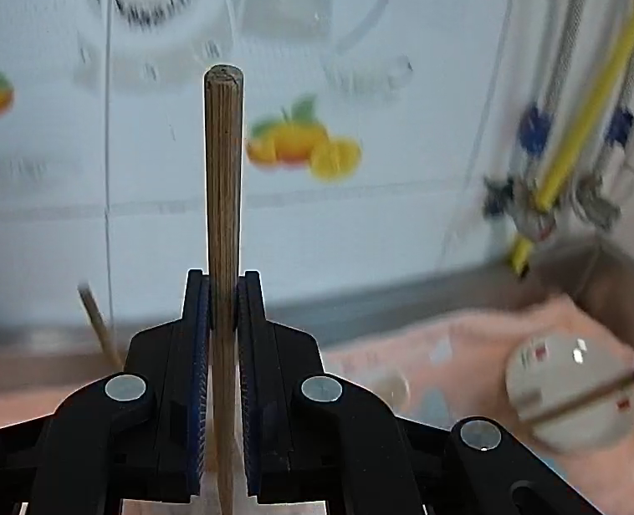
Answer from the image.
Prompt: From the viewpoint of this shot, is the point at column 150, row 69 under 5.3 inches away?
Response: Nope.

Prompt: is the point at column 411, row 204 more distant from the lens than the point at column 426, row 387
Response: Nope.

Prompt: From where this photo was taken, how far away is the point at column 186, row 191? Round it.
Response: About 14 inches.

